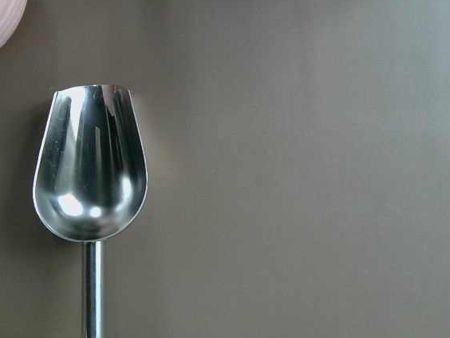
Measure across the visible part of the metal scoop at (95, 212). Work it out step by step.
Physical size ≈ 8.6 cm
Edges: (33, 203), (134, 218)
Size in pixels = sqrt((134 - 33)^2 + (218 - 203)^2) = 102 px
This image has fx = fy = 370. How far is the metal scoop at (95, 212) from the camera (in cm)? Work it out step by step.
Distance = focal length * physical size / size in pixels = 370 * 8.6 / 102 = 31.2 cm
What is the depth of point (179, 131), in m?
0.360
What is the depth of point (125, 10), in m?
0.368
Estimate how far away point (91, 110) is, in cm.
34.9
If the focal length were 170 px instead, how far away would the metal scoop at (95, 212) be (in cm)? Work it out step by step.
Distance = focal length * physical size / size in pixels = 170 * 8.6 / 102 = 14.3 cm
